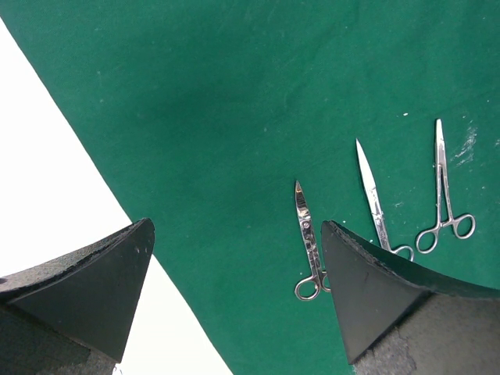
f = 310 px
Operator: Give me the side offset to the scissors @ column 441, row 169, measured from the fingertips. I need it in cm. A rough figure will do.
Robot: right 18
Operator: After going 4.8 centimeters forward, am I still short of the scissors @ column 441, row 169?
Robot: yes
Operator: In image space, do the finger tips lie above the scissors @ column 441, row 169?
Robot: no
